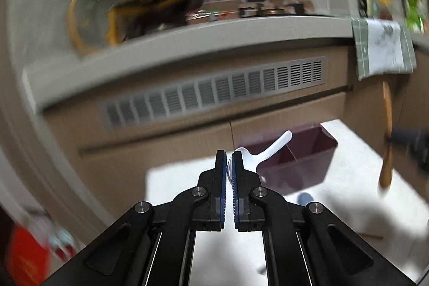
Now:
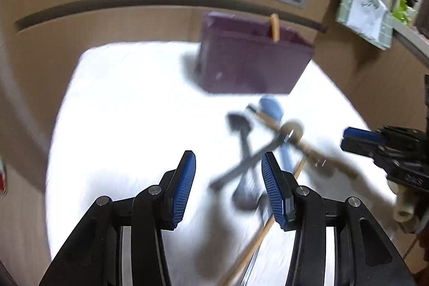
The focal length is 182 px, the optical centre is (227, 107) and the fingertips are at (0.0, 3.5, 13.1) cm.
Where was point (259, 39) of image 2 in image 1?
[286, 165]
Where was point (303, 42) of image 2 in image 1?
[326, 142]
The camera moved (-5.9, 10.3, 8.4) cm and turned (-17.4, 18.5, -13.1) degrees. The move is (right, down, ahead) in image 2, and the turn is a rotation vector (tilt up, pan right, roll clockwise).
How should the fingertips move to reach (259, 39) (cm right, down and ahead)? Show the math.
In image 1: (286, 165)
Lens distortion: too large to triangulate
Estimated depth ≈ 22.8 cm
Right of the camera ≈ 4.2 cm
Down from the camera ≈ -9.1 cm
From the fingertips = (right, down, depth) - fingertips = (4.2, -9.1, 22.8) - (0.0, 3.5, 13.1) = (4.2, -12.6, 9.7) cm
If I closed now, would that point be between the fingertips? no
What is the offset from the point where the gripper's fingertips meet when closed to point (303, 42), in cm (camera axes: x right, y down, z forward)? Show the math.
In image 1: (326, 142)
Lens distortion: too large to triangulate
Estimated depth ≈ 30.0 cm
Right of the camera ≈ 14.0 cm
Down from the camera ≈ -12.0 cm
From the fingertips = (right, down, depth) - fingertips = (14.0, -12.0, 30.0) - (0.0, 3.5, 13.1) = (14.0, -15.5, 16.9) cm
If I closed now, would that point be between the fingertips? no
